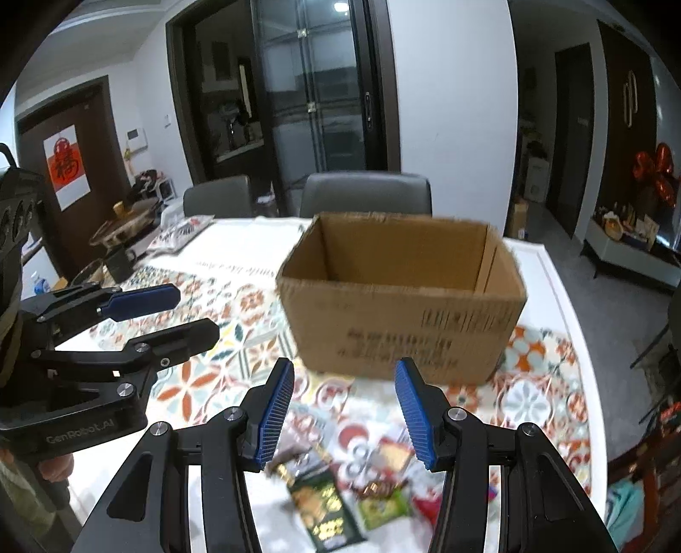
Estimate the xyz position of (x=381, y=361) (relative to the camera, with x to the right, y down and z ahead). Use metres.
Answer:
(0.041, 0.076, 0.281)

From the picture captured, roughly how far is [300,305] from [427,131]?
1225mm

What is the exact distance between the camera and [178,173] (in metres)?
1.671

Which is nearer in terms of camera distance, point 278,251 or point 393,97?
point 278,251

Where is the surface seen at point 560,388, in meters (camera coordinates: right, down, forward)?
(0.298, 0.131, 0.252)

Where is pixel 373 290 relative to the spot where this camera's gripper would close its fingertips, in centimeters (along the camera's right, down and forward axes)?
(2.3, -3.8, 8.6)

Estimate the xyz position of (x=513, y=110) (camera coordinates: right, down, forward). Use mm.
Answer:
(796, -861, 818)

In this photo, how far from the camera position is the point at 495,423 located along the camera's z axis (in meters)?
0.244

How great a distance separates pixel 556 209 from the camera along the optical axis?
2238mm

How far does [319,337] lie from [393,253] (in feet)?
0.519

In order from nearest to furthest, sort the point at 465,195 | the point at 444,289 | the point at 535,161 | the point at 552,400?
1. the point at 552,400
2. the point at 444,289
3. the point at 465,195
4. the point at 535,161

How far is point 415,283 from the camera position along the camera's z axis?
377 mm

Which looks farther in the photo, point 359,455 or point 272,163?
point 272,163

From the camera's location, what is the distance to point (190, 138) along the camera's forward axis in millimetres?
1475

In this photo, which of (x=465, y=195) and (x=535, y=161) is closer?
(x=465, y=195)

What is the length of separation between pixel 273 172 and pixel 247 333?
1.523 metres

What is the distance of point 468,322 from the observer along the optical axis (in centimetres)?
21.2

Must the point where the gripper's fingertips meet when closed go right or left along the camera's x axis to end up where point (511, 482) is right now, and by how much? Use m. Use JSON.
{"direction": "right", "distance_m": 0.051}

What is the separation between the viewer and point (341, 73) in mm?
1058

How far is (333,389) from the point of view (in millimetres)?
313

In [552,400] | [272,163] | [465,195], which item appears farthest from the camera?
[272,163]

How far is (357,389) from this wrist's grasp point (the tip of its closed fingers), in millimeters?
198

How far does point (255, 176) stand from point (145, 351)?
268.2cm

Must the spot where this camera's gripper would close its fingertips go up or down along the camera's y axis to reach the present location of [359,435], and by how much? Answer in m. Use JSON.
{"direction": "down", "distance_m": 0.123}

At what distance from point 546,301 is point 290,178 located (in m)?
1.629

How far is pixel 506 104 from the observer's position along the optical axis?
32.04 inches

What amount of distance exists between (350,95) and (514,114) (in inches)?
33.91
